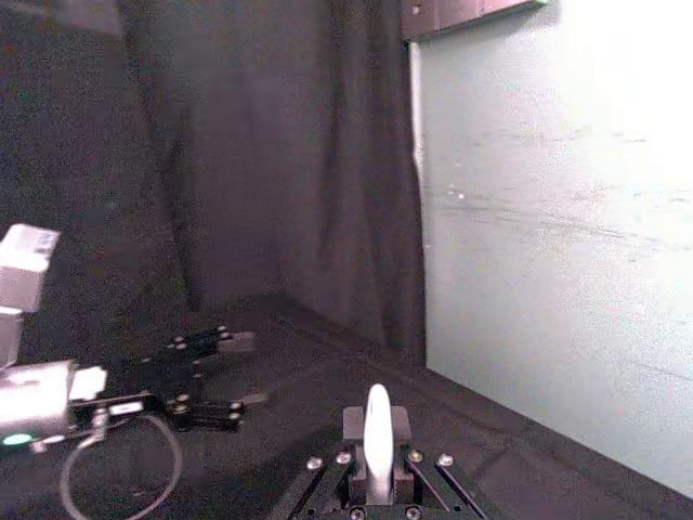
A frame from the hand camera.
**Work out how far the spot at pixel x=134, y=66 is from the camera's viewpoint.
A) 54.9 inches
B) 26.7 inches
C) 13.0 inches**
B

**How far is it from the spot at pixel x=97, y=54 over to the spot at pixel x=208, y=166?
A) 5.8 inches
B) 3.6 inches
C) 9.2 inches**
C

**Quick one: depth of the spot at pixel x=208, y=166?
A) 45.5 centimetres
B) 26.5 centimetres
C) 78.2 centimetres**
C

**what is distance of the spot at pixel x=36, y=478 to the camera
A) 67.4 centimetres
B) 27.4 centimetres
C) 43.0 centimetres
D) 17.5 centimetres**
C

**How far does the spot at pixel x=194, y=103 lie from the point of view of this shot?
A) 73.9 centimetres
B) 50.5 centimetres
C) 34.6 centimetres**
A

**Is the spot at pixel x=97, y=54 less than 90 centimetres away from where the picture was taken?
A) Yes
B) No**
A

